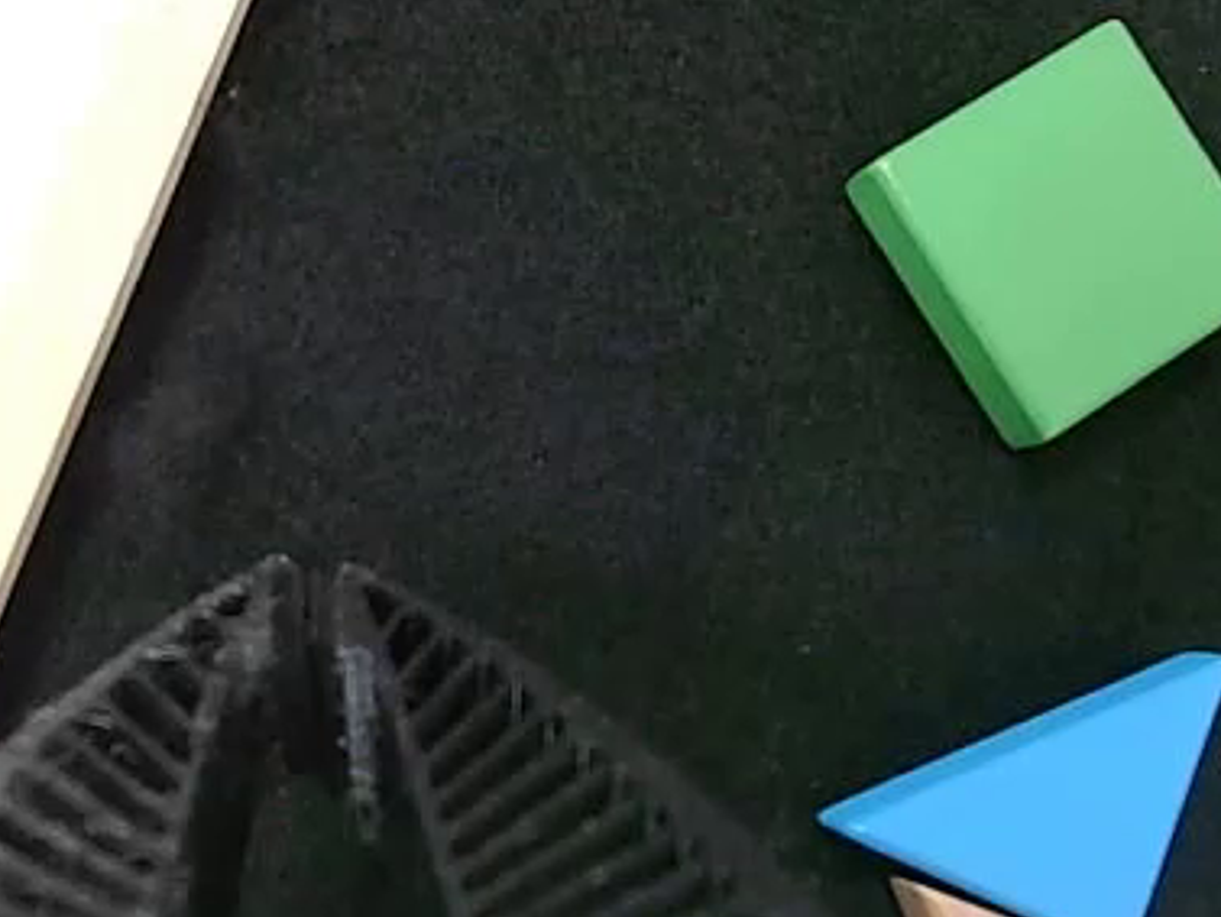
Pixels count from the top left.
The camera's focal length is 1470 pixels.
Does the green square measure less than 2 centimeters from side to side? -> Nope.
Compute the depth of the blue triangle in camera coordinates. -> Roughly 15.4 centimeters from the viewpoint.
